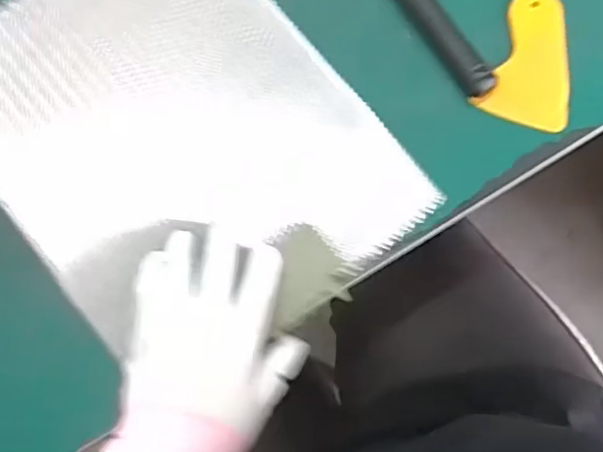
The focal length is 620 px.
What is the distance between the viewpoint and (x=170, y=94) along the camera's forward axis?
0.501m

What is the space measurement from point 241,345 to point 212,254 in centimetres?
7.2

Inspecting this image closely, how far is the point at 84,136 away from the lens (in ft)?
1.635

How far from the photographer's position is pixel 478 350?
1.747ft

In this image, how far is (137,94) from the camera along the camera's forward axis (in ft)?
1.645

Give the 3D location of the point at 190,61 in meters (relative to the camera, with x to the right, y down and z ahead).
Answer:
(-0.082, -0.125, 0.502)

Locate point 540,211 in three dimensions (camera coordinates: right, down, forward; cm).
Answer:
(46.9, -2.7, 116.9)

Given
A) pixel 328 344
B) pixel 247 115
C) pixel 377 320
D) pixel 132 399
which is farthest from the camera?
pixel 328 344

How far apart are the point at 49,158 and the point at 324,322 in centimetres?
34.0

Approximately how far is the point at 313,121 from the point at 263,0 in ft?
0.331

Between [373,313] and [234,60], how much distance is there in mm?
263

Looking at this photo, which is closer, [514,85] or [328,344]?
[514,85]

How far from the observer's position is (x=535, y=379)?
0.502 m

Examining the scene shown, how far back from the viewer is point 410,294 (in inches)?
22.80

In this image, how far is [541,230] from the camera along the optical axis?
117.4cm

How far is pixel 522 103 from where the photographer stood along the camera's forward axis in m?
0.449

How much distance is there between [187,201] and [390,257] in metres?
0.165

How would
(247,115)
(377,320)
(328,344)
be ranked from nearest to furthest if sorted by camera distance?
(247,115), (377,320), (328,344)

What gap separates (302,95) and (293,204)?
0.084m

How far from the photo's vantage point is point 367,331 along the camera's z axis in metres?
0.594

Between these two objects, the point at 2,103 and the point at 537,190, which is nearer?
the point at 2,103

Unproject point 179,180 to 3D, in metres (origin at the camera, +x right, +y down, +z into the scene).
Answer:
(-0.091, -0.033, 0.498)

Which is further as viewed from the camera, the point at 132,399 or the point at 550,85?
the point at 550,85
